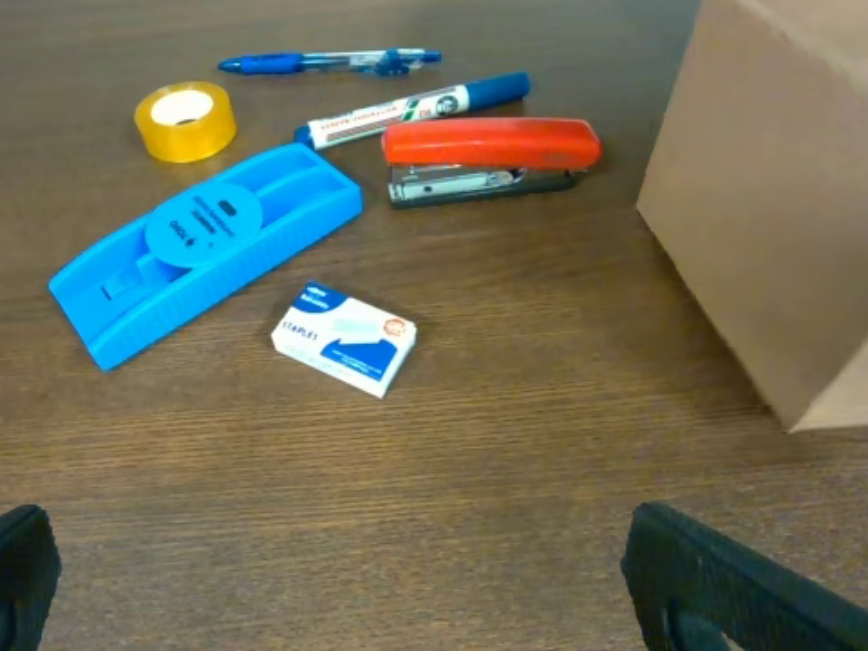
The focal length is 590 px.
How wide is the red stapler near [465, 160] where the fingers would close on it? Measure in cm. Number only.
3.8
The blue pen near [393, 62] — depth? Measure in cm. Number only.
36.7
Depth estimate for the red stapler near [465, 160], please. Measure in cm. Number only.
27.4
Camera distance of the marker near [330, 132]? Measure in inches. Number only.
12.6
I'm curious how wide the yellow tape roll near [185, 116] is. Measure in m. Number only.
0.052
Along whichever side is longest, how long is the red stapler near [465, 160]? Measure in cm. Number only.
9.9
